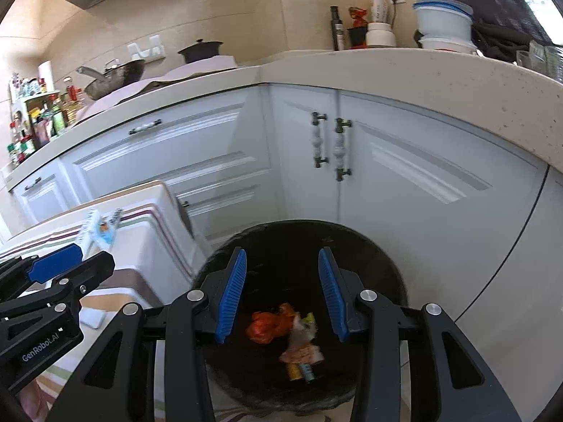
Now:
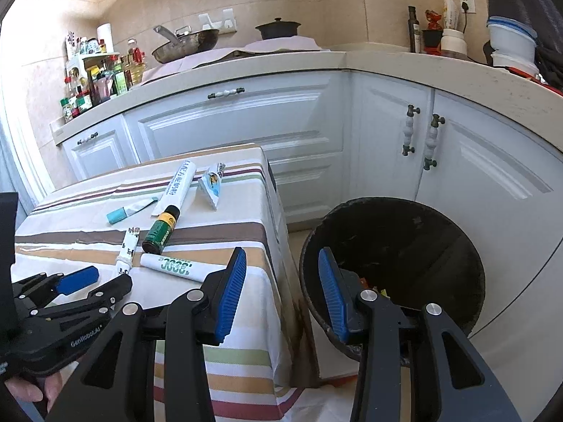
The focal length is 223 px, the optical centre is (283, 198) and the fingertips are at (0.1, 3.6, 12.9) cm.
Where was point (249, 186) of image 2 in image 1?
[137, 230]
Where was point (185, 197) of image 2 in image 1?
[91, 245]
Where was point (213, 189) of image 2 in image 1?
[103, 238]
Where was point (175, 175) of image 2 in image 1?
[84, 223]
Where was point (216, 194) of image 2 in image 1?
[108, 242]
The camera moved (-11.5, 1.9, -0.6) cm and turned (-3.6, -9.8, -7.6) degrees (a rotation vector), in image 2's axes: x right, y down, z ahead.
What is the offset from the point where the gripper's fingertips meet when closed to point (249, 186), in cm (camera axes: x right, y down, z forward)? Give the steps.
Same point in image 1: (137, 230)
Lens distortion: too large to triangulate
Depth ≈ 30.4 cm
Right of the camera = (x − centre x) × depth / focal length = (249 − 283) × 30.4 / 223 = -4.6 cm
Down from the camera = (y − centre y) × depth / focal length = (186 − 198) × 30.4 / 223 = -1.6 cm
From the fingertips = (right, down, depth) − fingertips = (-4.6, -1.6, 30.4) − (0.1, 3.6, 12.9) = (-4.7, -5.2, 17.5) cm
Is that point where the fingertips would close? no
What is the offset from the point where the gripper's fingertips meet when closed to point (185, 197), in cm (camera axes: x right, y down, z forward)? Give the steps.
Same point in image 1: (91, 245)
Lens distortion: too large to triangulate
Depth ≈ 30.0 cm
Right of the camera ≈ -14.0 cm
Down from the camera ≈ -0.2 cm
From the fingertips = (right, down, depth) − fingertips = (-14.0, -0.2, 30.0) − (0.1, 3.6, 12.9) = (-14.1, -3.8, 17.1) cm
Is that point where the fingertips would close? no
